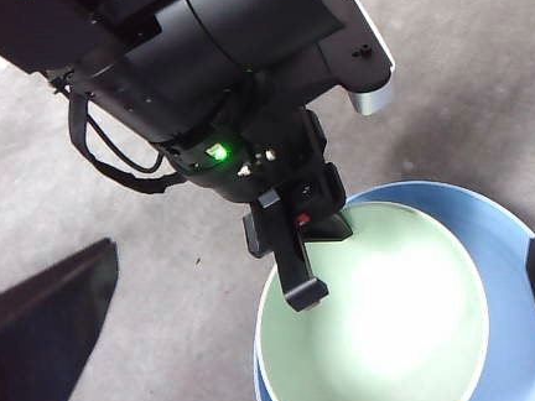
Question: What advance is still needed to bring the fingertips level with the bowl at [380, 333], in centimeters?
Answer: 16.9

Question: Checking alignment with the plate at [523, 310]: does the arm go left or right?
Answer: right

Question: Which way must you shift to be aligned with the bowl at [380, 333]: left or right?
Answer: right

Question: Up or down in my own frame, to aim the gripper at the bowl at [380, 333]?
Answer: down

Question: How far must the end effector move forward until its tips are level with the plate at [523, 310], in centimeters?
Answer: 16.7

